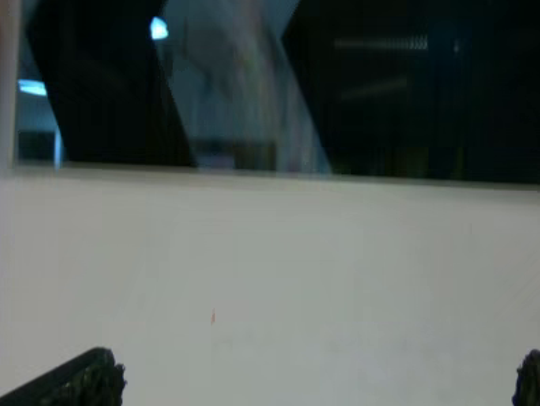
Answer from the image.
- point (187,300) camera depth: 0.652 metres.
- distance point (257,181) to point (138,83): 0.240 metres.
- point (449,150) depth estimate: 0.610 metres.
